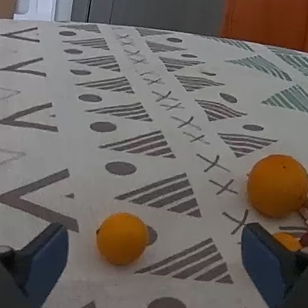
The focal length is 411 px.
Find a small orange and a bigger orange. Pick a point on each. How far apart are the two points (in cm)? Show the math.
Small orange: pixel (122, 238), depth: about 18.4 cm
Bigger orange: pixel (277, 186), depth: about 23.0 cm
Gap across the image: about 8.8 cm
Depth gap = 23.0 - 18.4 = 4.6 cm
Distance = sqrt(gap across the image^2 + depth gap^2) = sqrt(8.8^2 + 4.6^2) = 9.9 cm
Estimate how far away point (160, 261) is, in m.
0.196
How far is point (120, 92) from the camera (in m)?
0.332
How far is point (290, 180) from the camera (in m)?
0.231
